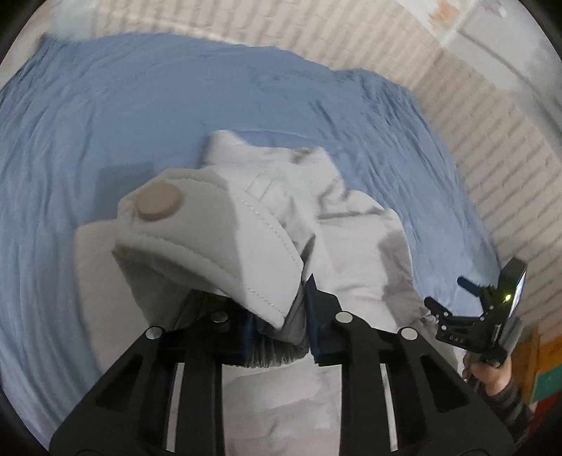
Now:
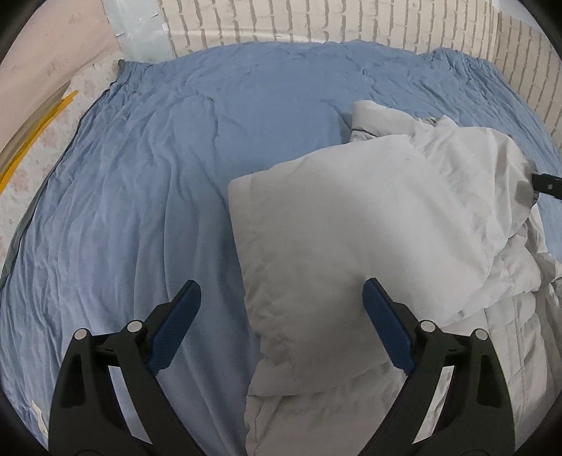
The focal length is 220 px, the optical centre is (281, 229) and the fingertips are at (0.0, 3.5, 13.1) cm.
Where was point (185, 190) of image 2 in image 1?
[51, 220]
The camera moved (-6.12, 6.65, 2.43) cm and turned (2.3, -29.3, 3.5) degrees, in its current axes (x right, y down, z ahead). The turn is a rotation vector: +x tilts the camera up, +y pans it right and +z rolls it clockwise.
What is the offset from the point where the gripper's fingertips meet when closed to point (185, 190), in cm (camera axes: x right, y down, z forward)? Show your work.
Match in image 1: (51, 220)
Lens distortion: too large to triangulate
Estimated depth ≈ 29.2 cm
Right of the camera ≈ -13.7 cm
Down from the camera ≈ -5.6 cm
Offset = (right, down, depth) - fingertips = (-13.7, -5.6, 29.2) - (0.0, 3.5, 13.1) = (-13.7, -9.1, 16.1) cm
Between the fingers? no
